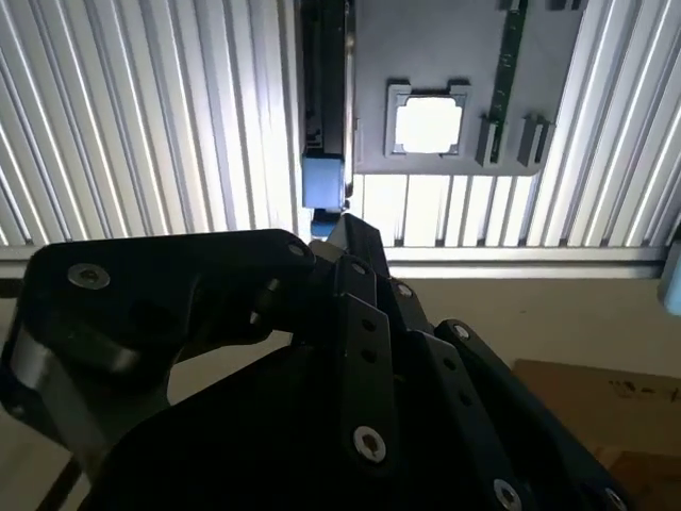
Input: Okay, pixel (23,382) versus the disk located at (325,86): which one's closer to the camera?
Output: pixel (23,382)
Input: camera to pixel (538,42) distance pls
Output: 12.2 inches
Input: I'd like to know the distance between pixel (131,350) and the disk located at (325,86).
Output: 6.2 inches
